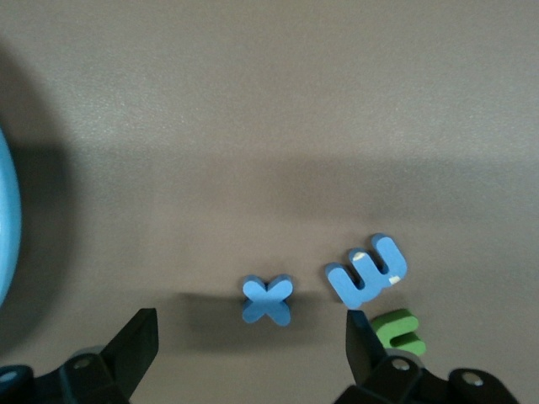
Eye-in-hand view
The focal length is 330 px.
Operator: Homework: in the wrist camera image, how far above or below the gripper axis is the blue plate at (10, 198), in centimeters? No need to be exact. Write numbers in words.
Robot: Up by seven centimetres.
Operator: The distance from the gripper fingertips to the blue cross-shaped letter at (264, 299) is what, in centimeters? No need to be exact. Write numbers in words.
Robot: Two centimetres.
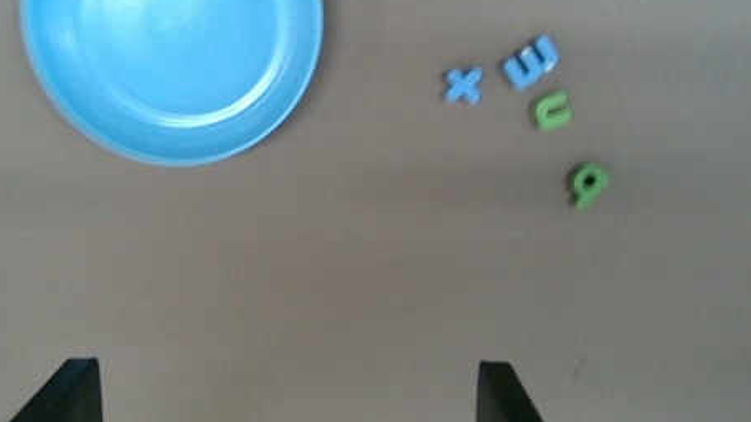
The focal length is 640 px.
Operator: Homework: in the wrist camera image, how far above or below the gripper axis is the blue plate at (175, 7), in centimeters? No need to be exact. Write numbers in words.
Robot: Up by fourteen centimetres.
